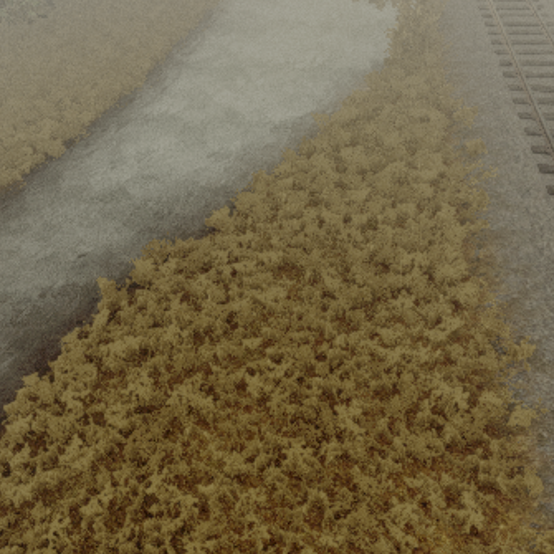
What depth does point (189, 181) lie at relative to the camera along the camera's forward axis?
16.6 metres

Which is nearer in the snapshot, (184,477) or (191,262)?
(184,477)

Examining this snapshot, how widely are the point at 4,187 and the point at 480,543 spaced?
51.3ft

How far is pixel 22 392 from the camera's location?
10.6 meters

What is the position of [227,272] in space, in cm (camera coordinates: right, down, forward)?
(-131, -16, 1322)

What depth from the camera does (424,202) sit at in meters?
15.6

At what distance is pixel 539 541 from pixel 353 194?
9109 millimetres

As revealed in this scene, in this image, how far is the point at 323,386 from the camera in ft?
36.6

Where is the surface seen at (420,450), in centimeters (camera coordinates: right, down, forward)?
(240, 299, 1015)

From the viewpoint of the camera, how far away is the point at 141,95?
2091cm

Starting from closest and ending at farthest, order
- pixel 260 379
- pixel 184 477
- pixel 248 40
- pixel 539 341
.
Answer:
1. pixel 184 477
2. pixel 260 379
3. pixel 539 341
4. pixel 248 40

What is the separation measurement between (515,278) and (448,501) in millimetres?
5381

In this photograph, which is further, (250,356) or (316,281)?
(316,281)

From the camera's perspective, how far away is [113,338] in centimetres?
1177

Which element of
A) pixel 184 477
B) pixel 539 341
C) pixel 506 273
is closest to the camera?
pixel 184 477

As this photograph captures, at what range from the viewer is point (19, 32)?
2513 centimetres

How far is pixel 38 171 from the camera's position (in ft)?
55.4

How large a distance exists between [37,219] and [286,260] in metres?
7.75

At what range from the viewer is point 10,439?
9912 millimetres

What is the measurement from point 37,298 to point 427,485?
31.4 feet

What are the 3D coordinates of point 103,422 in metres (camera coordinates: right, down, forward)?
(-3.54, 2.92, 10.47)

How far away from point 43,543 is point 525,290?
35.6ft

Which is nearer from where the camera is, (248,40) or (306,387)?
(306,387)
